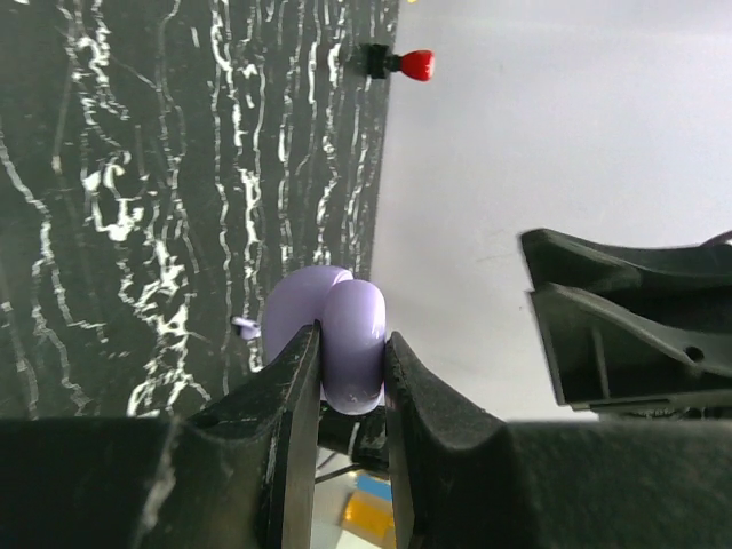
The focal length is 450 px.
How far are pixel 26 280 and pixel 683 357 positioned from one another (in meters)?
0.289

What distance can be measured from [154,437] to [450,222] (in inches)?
29.06

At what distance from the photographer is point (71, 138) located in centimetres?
19.5

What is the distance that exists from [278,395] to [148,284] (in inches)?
7.99

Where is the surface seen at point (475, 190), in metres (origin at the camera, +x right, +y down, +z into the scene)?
(0.188, -0.139, 0.716)

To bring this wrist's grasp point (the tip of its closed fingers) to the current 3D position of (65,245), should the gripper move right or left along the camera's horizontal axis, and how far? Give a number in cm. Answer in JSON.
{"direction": "left", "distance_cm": 13.2}

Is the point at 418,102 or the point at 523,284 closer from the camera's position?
the point at 418,102

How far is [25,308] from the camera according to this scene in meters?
0.190

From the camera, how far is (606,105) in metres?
0.623

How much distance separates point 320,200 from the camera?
49.3 cm

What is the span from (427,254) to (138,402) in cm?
57.7

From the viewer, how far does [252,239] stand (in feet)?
1.205

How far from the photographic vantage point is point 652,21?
0.579 m

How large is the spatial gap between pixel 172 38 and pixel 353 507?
1.003 m

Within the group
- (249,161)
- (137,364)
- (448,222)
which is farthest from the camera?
(448,222)

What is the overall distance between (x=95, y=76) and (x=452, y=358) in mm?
747

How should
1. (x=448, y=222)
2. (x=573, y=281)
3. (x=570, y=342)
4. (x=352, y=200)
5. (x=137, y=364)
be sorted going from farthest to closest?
(x=448, y=222) → (x=352, y=200) → (x=137, y=364) → (x=573, y=281) → (x=570, y=342)

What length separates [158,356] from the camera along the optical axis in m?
0.283

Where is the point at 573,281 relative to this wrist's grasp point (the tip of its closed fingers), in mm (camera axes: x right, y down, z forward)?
(115, -17, 85)

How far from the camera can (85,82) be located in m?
0.196

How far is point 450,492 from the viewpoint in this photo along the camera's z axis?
0.170 ft

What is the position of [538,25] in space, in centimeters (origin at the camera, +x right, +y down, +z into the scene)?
(25.2, -35.1, 61.8)

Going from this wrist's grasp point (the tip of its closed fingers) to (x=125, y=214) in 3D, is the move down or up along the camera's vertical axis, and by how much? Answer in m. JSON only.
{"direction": "up", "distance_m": 0.052}

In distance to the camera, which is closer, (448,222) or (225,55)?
(225,55)

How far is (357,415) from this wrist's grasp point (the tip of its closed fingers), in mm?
483

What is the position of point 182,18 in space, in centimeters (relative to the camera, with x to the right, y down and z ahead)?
(-9.6, -14.2, 24.3)
